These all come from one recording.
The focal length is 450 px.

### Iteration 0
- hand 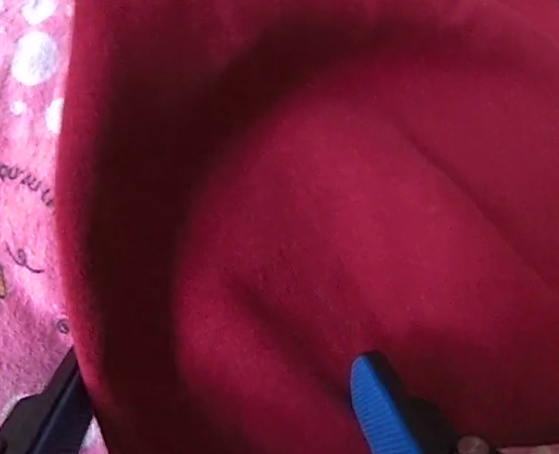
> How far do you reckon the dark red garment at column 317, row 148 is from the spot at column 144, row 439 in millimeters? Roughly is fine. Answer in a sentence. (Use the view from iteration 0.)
A string stretched from the dark red garment at column 317, row 148 to the spot at column 144, row 439 would measure 103 millimeters.

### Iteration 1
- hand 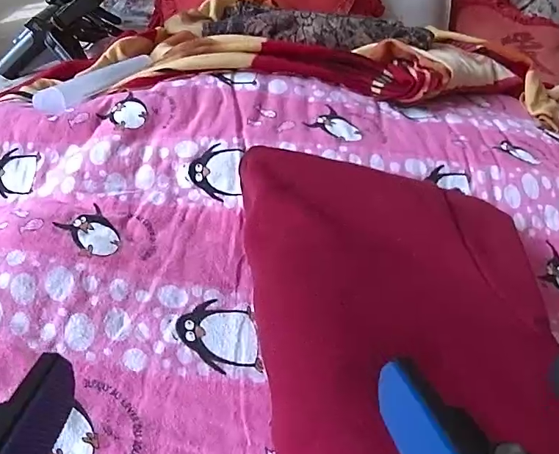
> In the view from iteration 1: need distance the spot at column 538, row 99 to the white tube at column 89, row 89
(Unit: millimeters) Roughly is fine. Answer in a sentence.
The real-world distance between the spot at column 538, row 99 and the white tube at column 89, row 89 is approximately 549 millimeters.
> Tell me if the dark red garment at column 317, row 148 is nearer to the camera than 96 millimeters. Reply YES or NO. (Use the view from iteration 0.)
NO
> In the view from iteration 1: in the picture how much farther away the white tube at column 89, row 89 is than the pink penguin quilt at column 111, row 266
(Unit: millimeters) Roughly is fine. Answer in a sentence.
Relative to the pink penguin quilt at column 111, row 266, the white tube at column 89, row 89 is further back by 131 millimeters.
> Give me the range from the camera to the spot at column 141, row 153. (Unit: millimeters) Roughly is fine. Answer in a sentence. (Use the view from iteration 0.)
The scene depth at the spot at column 141, row 153 is 113 millimeters.
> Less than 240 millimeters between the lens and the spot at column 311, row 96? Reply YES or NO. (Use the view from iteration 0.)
YES
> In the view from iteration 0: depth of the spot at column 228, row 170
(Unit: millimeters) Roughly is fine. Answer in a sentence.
The depth of the spot at column 228, row 170 is 134 millimeters.
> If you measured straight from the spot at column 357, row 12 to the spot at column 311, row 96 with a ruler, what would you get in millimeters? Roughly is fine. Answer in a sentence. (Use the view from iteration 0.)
The real-world distance between the spot at column 357, row 12 and the spot at column 311, row 96 is approximately 39 millimeters.
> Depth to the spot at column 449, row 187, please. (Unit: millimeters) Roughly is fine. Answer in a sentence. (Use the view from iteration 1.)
The scene depth at the spot at column 449, row 187 is 368 millimeters.
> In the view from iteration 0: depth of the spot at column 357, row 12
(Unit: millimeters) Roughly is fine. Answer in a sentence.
The z-distance from the camera to the spot at column 357, row 12 is 153 millimeters.
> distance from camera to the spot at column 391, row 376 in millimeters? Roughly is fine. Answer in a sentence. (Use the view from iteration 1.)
The camera is separated from the spot at column 391, row 376 by 110 millimeters.
